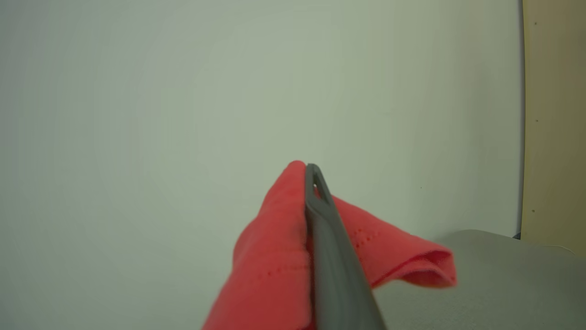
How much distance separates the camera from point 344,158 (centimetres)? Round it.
58 cm

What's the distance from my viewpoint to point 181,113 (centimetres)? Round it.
43 cm

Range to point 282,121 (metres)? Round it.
0.51 m

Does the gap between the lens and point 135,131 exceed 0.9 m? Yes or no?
no

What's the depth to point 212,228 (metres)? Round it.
0.49 m

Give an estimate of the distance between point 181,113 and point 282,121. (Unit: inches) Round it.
8 in

